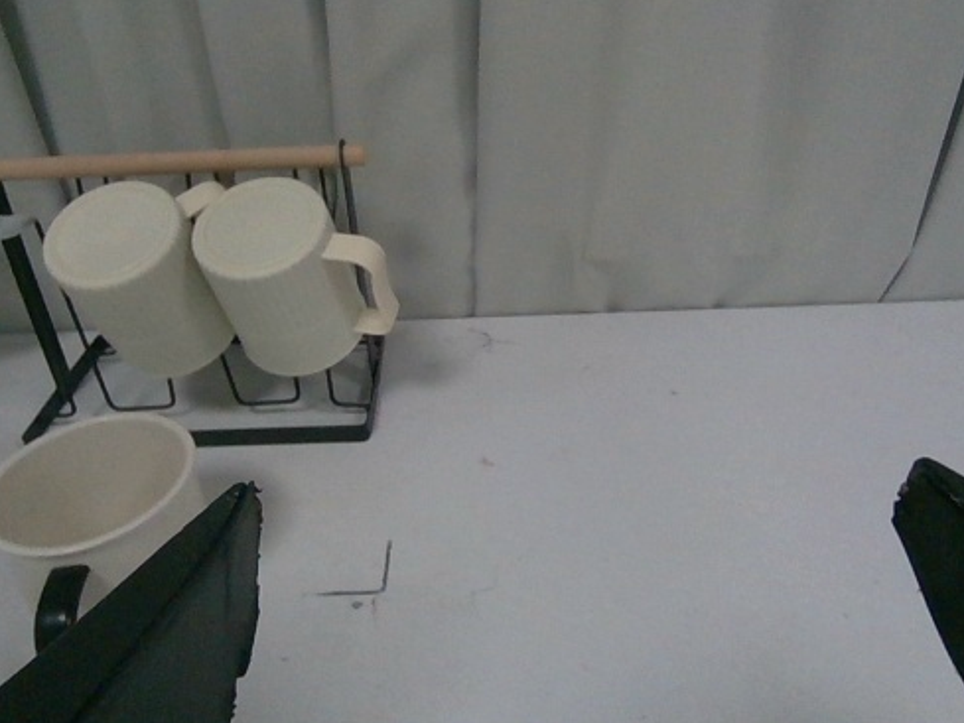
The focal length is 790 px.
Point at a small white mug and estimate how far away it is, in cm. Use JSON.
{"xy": [117, 245], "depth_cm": 41.5}
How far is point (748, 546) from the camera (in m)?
0.425
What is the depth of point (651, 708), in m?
0.348
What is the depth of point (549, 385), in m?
0.555
